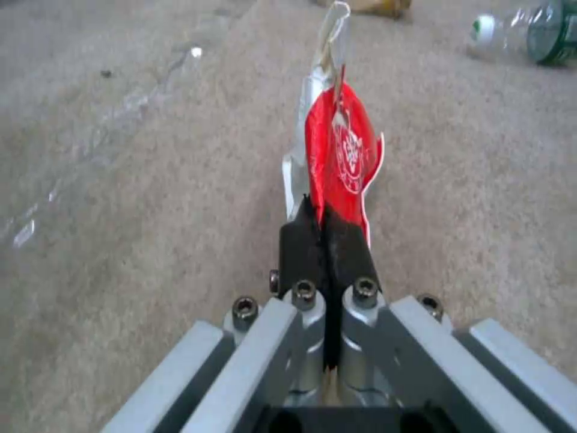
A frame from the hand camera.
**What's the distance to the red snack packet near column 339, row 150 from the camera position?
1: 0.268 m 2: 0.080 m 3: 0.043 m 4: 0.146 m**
4

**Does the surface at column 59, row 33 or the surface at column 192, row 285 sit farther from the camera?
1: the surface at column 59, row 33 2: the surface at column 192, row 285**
1

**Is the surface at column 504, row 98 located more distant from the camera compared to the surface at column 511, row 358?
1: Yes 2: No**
1

